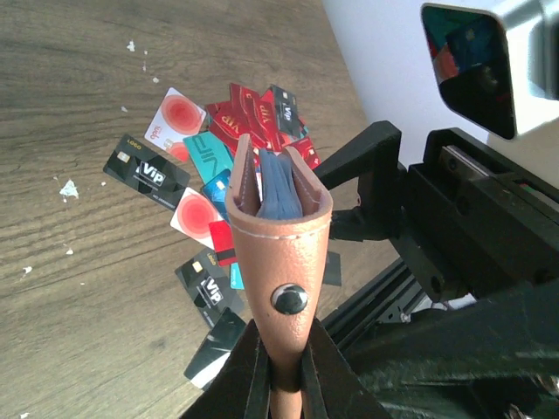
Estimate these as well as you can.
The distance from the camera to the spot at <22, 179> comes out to 29.2 cm.
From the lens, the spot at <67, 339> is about 28.5 cm away.
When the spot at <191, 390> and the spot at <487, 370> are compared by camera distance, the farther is the spot at <191, 390>.
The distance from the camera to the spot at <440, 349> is 8.5 cm.
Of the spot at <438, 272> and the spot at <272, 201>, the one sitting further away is the spot at <438, 272>.
